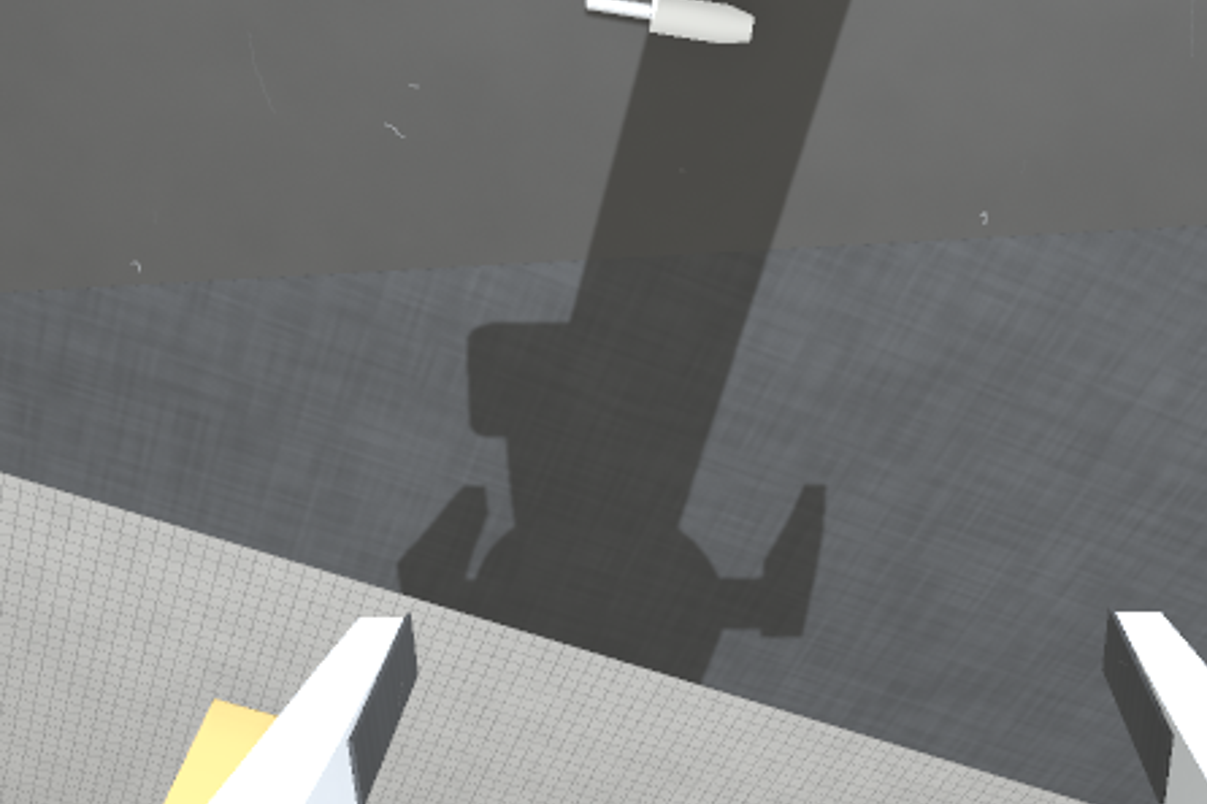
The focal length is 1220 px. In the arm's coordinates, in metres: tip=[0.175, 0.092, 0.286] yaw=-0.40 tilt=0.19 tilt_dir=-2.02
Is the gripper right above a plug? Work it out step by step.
Plug: at (683, 17)
Spot straight below the gripper: (762, 103)
Error right in the image ≈ -0.021 m
Error up in the image ≈ 0.029 m
Image right, in the arm's axes = (cos(yaw), sin(yaw)) = (cos(-0.40), sin(-0.40)) = (0.921, -0.389)
Image up, in the arm's axes = (-sin(yaw), cos(yaw)) = (0.389, 0.921)
Move = error right · image right + error up · image up = -0.021 · (0.921, -0.389) + 0.029 · (0.389, 0.921) = (-0.008, 0.035) m
New position = tip + move = (0.175, 0.092) + (-0.008, 0.035) = (0.167, 0.127) m
Distance to move = √((-0.008)² + 0.035²) = 0.036 m
Lined up (within 0.02 m)? 0.036 ≥ 0.02, so no
